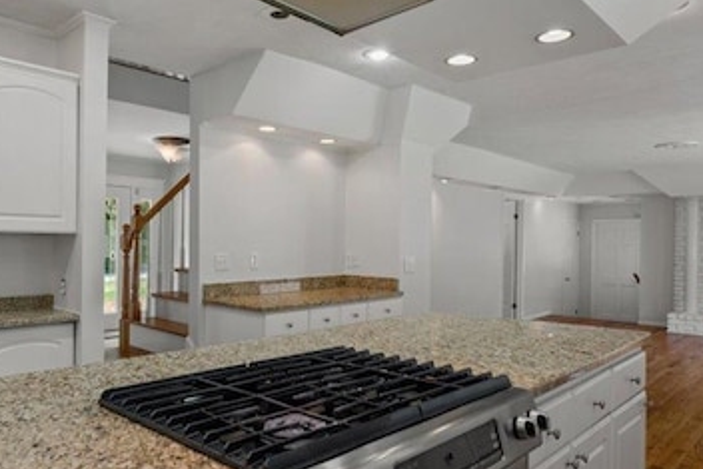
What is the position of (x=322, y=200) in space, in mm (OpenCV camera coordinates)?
(-265, -289, 4678)

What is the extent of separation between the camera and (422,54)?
2319 millimetres

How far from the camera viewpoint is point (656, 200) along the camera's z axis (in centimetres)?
952

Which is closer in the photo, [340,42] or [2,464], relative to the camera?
[2,464]

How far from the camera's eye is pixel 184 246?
645 cm

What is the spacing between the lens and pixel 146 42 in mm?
3123

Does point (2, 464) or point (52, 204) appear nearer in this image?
point (2, 464)

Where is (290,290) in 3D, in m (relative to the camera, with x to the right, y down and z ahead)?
(-0.50, 0.45, 4.37)

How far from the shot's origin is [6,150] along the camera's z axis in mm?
2570

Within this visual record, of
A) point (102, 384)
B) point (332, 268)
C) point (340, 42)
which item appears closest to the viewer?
point (102, 384)

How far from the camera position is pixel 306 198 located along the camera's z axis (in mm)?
4538

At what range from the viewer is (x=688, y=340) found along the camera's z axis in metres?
8.13

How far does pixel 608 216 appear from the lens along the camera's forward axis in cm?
1045

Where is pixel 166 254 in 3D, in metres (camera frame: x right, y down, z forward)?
(-2.27, 0.24, 6.54)

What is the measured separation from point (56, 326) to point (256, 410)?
203 centimetres

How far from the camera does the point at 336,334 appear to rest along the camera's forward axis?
2.18m

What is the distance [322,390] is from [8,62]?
2379mm

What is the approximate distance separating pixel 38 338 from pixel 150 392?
1.79 meters

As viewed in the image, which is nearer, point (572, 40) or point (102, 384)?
point (102, 384)

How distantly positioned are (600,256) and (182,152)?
7960 millimetres

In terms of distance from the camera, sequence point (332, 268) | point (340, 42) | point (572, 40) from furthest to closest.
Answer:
1. point (332, 268)
2. point (340, 42)
3. point (572, 40)

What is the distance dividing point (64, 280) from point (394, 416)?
8.22 ft

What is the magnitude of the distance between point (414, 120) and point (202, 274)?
2.02m
